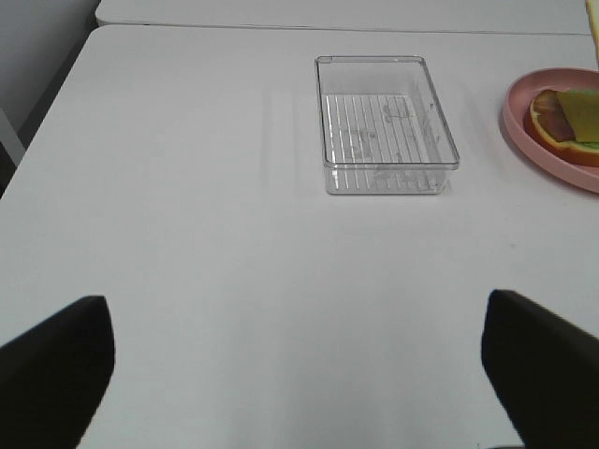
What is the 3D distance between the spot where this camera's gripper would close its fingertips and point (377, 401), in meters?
0.259

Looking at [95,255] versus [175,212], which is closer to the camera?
[95,255]

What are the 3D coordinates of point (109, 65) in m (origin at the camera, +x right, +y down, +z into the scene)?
(-0.252, -0.186, 0.626)

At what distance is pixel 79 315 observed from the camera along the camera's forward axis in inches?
4.07

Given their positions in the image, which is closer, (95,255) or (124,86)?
(95,255)

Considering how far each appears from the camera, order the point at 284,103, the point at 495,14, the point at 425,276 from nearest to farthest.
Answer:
the point at 425,276 → the point at 284,103 → the point at 495,14

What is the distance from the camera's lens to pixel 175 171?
0.499 meters

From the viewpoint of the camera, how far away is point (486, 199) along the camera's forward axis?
483 mm

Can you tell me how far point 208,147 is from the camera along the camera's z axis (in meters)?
0.525

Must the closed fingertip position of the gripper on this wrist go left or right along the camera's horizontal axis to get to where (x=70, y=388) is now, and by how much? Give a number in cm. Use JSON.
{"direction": "left", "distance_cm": 4.8}

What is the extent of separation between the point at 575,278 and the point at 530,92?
0.267m

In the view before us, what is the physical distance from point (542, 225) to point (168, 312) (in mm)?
364

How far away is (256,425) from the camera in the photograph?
1.089 feet

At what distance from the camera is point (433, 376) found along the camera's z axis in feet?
1.175

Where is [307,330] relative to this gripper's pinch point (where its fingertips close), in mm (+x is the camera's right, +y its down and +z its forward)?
(8, 73, 260)

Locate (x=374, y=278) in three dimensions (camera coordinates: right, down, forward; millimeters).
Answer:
(70, 67, 416)

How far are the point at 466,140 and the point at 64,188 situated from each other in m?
0.447

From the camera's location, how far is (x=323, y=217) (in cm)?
46.2

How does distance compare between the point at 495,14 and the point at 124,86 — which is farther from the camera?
the point at 495,14

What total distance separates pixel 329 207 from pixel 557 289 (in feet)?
0.714

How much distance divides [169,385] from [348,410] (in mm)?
134

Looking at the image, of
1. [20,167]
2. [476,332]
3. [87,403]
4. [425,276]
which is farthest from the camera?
[20,167]

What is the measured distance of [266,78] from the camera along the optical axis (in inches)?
24.31

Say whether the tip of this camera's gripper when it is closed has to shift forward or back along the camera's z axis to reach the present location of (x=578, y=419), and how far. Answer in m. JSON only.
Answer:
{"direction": "back", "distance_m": 0.035}

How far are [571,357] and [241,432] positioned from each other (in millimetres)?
290

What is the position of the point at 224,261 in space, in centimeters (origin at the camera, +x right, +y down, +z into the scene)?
(-6.7, 5.3, 42.4)

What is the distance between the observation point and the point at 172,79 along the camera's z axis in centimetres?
60.9
